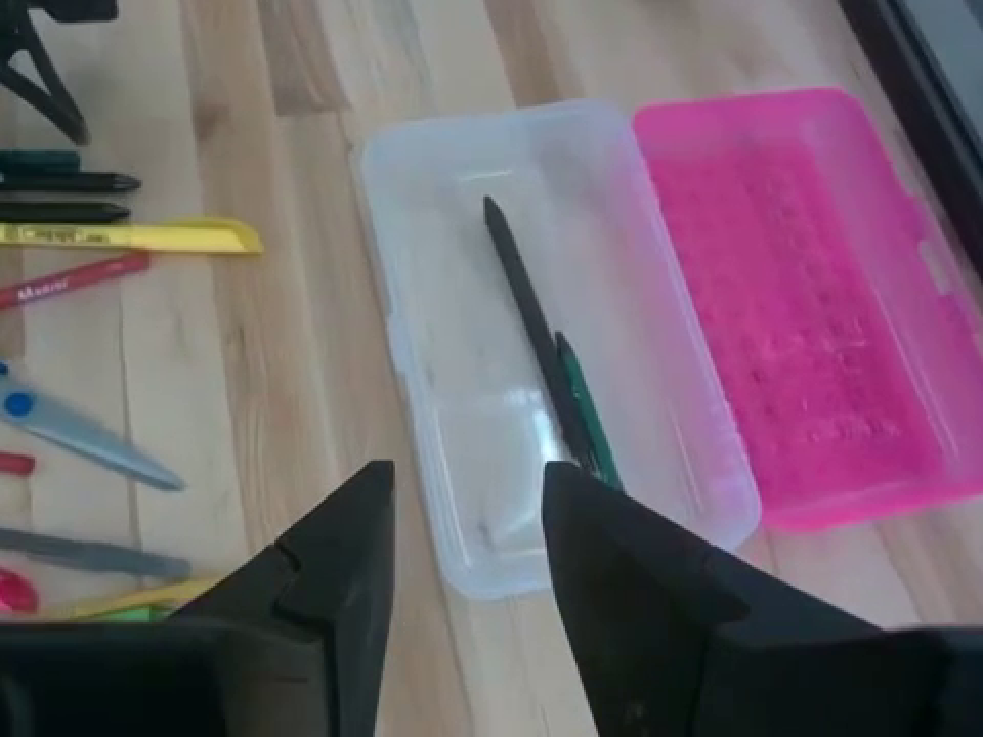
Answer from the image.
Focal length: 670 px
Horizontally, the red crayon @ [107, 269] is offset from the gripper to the left.
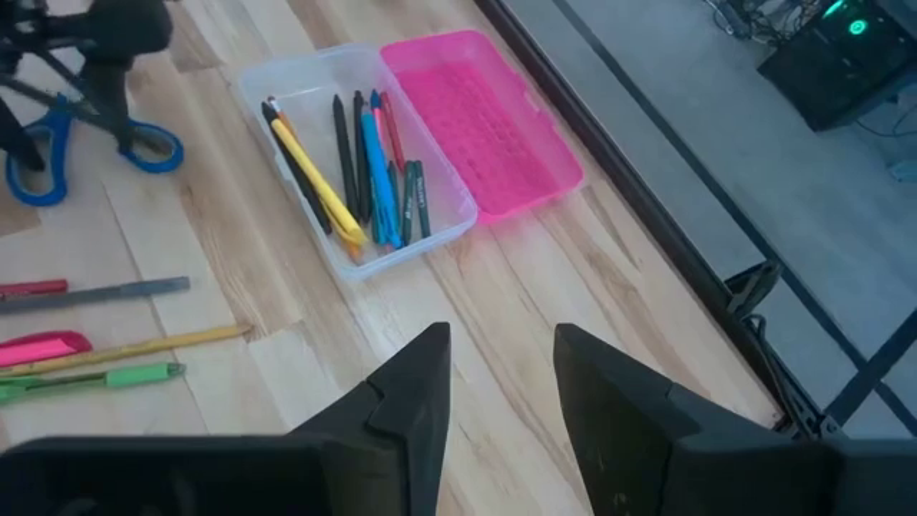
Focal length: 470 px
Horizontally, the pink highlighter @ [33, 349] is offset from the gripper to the left.
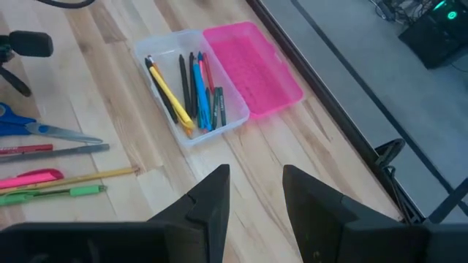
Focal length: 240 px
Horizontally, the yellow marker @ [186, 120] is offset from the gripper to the left.
